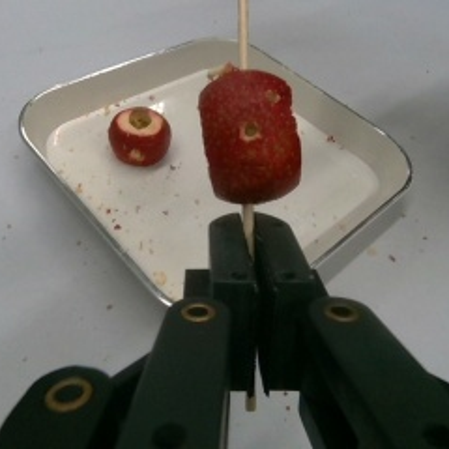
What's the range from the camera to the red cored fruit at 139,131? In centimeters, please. 18.6 cm
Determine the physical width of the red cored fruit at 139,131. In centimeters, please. 2.9 cm
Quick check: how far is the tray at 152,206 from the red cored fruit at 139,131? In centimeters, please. 3.5 cm
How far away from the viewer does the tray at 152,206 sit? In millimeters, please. 183 mm
